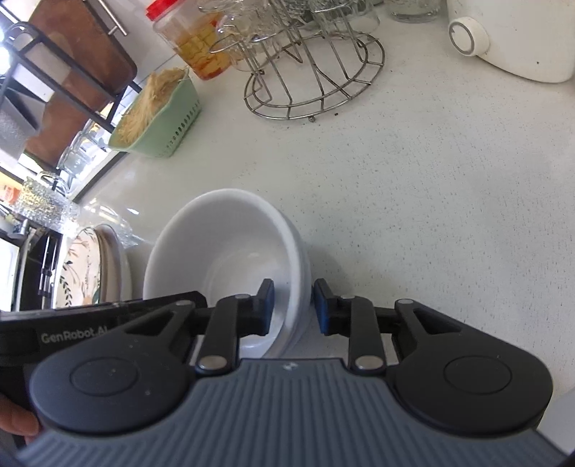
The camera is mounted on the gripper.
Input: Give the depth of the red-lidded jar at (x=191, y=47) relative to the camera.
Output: The red-lidded jar at (x=191, y=47) has a depth from the camera of 32.6 centimeters.
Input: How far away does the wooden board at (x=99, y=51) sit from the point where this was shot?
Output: From the lens, the wooden board at (x=99, y=51) is about 29.4 centimeters away.
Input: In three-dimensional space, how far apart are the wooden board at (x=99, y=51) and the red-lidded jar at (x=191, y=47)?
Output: The straight-line distance between the wooden board at (x=99, y=51) and the red-lidded jar at (x=191, y=47) is 17.9 centimeters.
